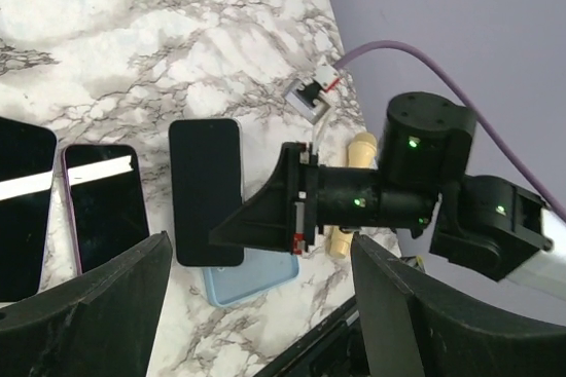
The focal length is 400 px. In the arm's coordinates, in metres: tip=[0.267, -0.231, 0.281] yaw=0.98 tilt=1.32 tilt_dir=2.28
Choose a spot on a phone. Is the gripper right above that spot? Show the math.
Phone: pixel (205, 204)
Where the gripper would land: (30, 290)
Error right in the picture ~ 0.129 m
Error up in the picture ~ 0.090 m
Picture right, in the arm's axes = (cos(yaw), sin(yaw)) = (cos(0.98), sin(0.98)) = (0.557, 0.830)
Picture up, in the arm's axes = (-sin(yaw), cos(yaw)) = (-0.830, 0.557)
Move = error right * picture right + error up * picture up = 0.129 * (0.557, 0.830) + 0.090 * (-0.830, 0.557) = (-0.003, 0.157) m
Target = tip + move = (0.267, -0.231) + (-0.003, 0.157) = (0.264, -0.074) m
Distance to move = sqrt((-0.003)**2 + 0.157**2) = 0.157 m
Lined up (within 0.02 m)? 0.157 >= 0.02, so no
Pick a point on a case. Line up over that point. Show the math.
Case: pixel (255, 277)
Where the gripper would land: (30, 290)
Error right in the picture ~ 0.250 m
Error up in the picture ~ 0.034 m
Picture right, in the arm's axes = (cos(yaw), sin(yaw)) = (cos(0.98), sin(0.98)) = (0.557, 0.830)
Picture up, in the arm's axes = (-sin(yaw), cos(yaw)) = (-0.830, 0.557)
Move = error right * picture right + error up * picture up = 0.250 * (0.557, 0.830) + 0.034 * (-0.830, 0.557) = (0.111, 0.226) m
Target = tip + move = (0.267, -0.231) + (0.111, 0.226) = (0.378, -0.005) m
Distance to move = sqrt(0.111**2 + 0.226**2) = 0.252 m
Lined up already (within 0.02 m)? 0.252 >= 0.02, so no
